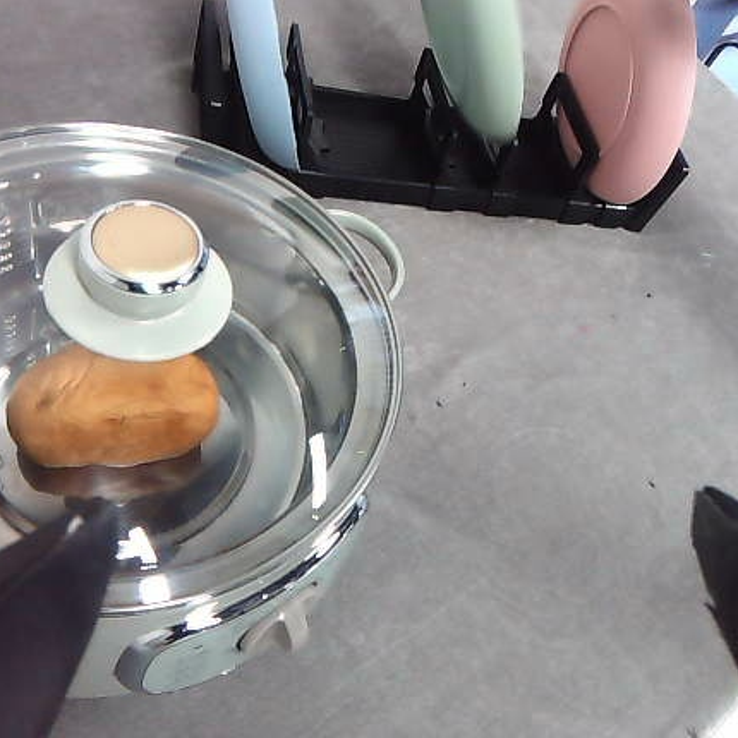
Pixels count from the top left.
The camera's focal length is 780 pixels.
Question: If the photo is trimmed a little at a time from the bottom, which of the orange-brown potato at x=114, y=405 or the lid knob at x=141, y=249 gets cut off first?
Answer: The orange-brown potato

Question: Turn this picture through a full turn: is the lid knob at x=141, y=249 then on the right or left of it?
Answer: Left

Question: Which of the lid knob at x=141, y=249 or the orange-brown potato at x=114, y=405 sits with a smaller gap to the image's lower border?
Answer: The orange-brown potato

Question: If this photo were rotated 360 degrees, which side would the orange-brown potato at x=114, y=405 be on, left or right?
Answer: Left

